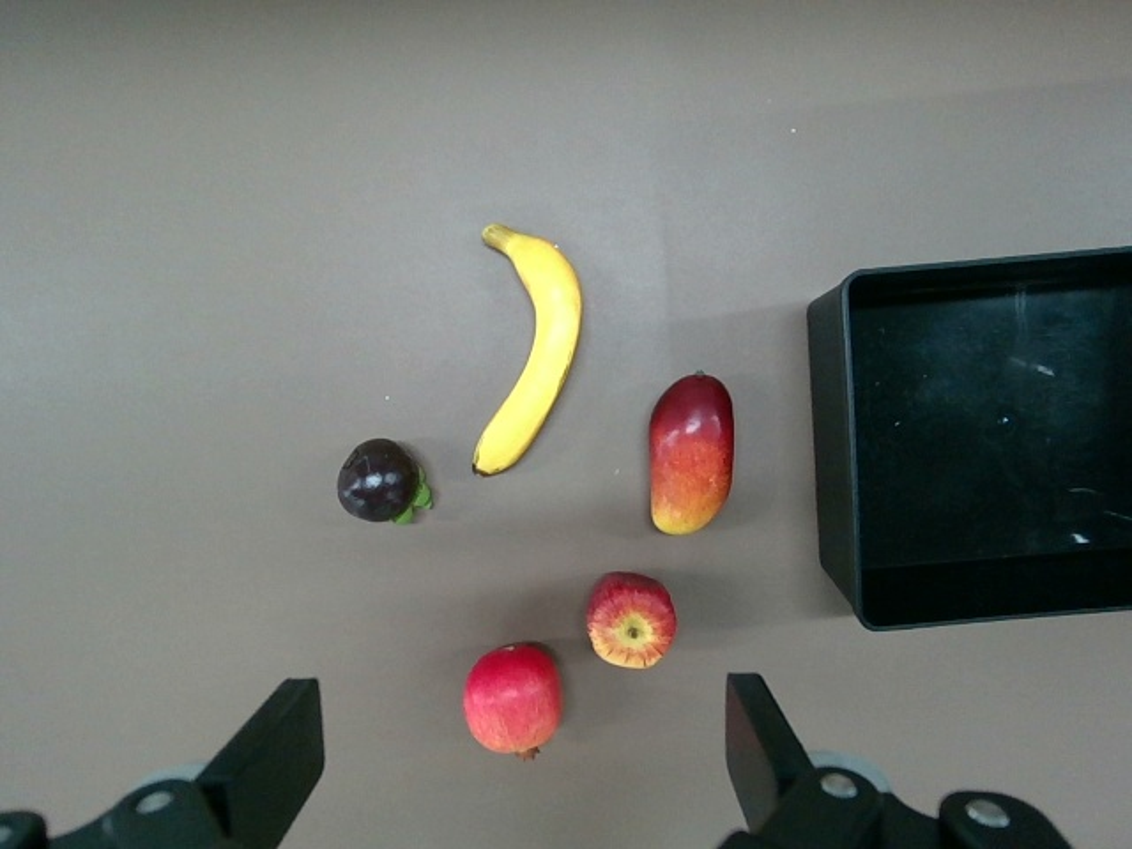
Could you tell me the width of the apple? No need to be exact. Write numbers in words. seven centimetres
What's the distance between the banana @ (536, 351) and the box @ (832, 462)? No need to be exact. Write numbers in words. twenty-three centimetres
